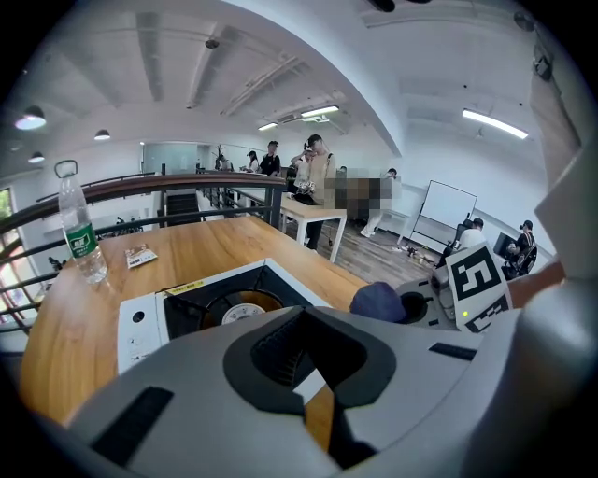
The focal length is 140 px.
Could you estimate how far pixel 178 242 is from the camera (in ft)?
1.493

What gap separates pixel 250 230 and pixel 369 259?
2.190 meters

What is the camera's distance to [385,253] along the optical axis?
2.533 metres

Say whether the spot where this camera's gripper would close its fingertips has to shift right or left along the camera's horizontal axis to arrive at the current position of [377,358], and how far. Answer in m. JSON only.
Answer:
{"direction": "right", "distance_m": 0.025}

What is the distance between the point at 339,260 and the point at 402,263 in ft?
4.195

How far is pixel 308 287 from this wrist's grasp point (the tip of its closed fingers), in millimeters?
282

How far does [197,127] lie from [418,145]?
6573 mm

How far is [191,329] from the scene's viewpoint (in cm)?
14.5

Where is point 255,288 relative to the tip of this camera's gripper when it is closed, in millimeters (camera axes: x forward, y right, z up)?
(125, -84, -37)

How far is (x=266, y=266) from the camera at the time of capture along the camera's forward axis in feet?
0.998

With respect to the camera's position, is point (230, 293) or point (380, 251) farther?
point (380, 251)

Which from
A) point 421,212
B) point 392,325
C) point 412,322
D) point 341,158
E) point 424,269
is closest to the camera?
point 392,325

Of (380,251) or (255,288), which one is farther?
(380,251)

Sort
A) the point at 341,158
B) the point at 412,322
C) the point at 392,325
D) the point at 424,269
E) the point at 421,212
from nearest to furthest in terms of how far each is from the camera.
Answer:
the point at 392,325 → the point at 412,322 → the point at 424,269 → the point at 421,212 → the point at 341,158

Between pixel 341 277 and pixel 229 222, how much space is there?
1.998 feet

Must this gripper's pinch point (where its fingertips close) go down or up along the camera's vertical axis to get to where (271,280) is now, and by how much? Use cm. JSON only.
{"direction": "down", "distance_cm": 3.1}

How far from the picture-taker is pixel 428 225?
2793 millimetres

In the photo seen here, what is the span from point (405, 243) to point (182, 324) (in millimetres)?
4198

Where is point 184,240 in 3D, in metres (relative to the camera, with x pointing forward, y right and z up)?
(0.472, -0.454, -0.010)

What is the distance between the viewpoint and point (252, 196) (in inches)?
55.39

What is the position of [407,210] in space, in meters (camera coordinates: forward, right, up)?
(3.103, 2.815, 0.709)

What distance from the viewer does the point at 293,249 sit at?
1.839 feet

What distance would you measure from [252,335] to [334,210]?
5.193 feet

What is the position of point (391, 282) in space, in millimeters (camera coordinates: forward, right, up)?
(1736, 1292, -628)

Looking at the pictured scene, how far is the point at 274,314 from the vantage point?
0.296 ft

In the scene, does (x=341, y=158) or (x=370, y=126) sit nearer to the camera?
(x=370, y=126)

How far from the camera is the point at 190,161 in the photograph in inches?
155.45
